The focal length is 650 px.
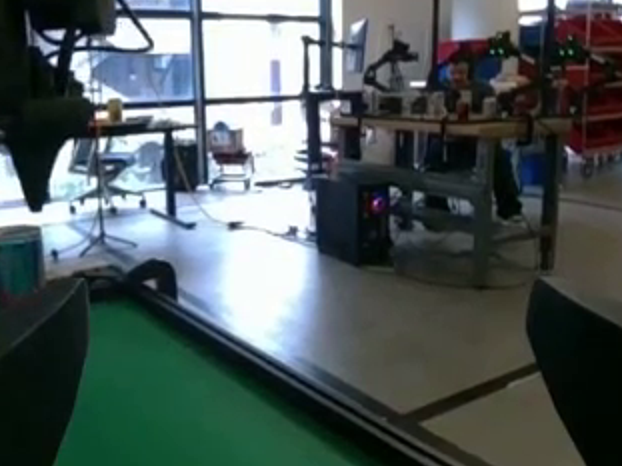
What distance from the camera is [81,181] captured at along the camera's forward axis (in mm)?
4486

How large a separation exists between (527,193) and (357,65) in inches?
67.45

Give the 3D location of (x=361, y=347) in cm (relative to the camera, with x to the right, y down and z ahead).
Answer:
(18.4, 42.9, 249.7)

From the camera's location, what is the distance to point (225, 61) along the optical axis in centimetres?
496.5

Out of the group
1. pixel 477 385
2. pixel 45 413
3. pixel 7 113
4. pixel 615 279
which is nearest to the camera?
pixel 45 413

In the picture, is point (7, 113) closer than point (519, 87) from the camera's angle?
Yes

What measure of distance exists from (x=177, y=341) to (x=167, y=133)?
12.535ft

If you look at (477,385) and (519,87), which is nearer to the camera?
(477,385)

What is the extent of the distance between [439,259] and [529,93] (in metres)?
0.969

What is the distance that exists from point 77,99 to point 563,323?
486 mm

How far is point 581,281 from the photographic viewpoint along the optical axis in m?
3.180

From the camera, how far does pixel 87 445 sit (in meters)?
0.464

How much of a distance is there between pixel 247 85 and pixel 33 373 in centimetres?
514.1

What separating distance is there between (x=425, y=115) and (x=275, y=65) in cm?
200.9

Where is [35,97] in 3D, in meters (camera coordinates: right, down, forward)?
(-0.234, -0.115, 0.529)

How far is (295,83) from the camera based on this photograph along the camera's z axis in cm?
520.7

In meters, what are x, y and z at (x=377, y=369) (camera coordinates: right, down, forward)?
(0.227, 0.477, 2.331)

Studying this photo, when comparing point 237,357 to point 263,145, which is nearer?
point 237,357

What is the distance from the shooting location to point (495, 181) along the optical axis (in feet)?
11.020

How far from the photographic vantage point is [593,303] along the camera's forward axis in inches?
3.79

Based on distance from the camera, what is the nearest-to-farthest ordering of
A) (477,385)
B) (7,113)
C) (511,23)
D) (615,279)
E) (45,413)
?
(45,413) → (7,113) → (477,385) → (615,279) → (511,23)

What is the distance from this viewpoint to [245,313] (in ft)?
9.290

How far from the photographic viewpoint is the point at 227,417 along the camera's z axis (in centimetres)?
50.5
